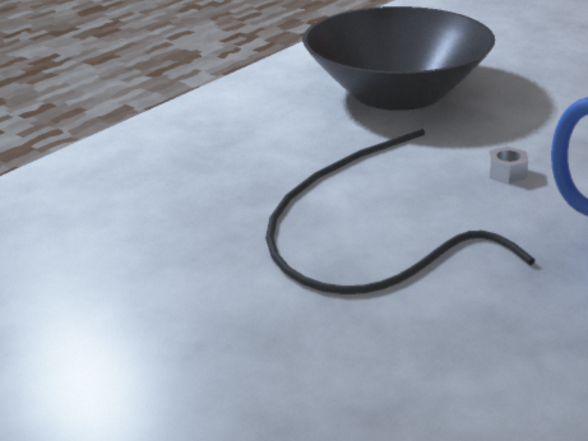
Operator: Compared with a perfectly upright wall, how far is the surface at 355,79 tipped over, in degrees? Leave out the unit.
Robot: 38
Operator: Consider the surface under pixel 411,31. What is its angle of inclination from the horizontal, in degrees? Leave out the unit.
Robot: 50
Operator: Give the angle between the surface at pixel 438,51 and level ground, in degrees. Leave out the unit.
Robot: 48
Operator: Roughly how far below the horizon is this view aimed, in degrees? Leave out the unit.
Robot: 31
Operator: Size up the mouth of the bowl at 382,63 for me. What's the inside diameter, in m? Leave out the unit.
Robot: 0.15
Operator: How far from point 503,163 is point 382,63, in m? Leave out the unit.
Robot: 0.21
